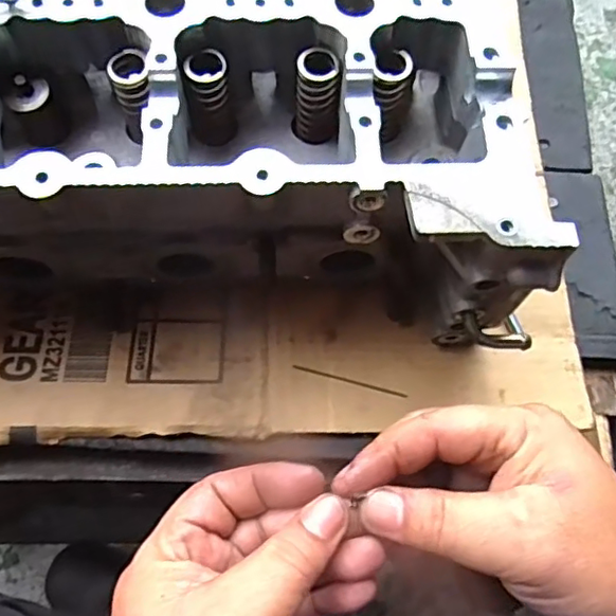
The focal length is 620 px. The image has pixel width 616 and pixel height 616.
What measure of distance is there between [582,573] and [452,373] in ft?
0.566

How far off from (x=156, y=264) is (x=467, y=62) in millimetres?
201

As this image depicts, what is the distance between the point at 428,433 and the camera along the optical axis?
0.827 ft

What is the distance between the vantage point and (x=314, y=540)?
0.235 metres

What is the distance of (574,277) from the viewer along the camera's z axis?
418mm

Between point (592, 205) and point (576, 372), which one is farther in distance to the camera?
point (592, 205)

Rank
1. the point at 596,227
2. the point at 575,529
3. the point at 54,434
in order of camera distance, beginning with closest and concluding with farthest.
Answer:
the point at 575,529 < the point at 54,434 < the point at 596,227

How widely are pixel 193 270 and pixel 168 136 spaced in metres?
0.110

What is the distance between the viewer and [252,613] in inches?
8.14

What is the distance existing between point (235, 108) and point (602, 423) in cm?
29.8

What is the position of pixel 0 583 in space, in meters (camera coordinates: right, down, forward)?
(-0.353, 0.317, 0.712)

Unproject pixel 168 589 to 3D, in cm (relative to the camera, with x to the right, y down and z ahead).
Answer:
(-5.1, 10.3, 22.7)

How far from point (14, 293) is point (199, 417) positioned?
0.146 meters

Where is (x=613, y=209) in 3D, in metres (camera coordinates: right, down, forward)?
(0.456, -0.148, 0.925)

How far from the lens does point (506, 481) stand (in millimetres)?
245

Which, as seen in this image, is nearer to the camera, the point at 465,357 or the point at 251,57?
the point at 251,57

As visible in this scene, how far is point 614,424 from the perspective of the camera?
15.55 inches

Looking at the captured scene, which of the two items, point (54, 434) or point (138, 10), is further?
point (54, 434)

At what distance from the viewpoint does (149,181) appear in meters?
0.272

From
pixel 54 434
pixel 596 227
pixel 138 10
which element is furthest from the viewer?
pixel 596 227

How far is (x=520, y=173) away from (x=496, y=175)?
0.011 m

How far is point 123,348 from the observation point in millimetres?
381

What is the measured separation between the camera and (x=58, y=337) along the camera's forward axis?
384mm
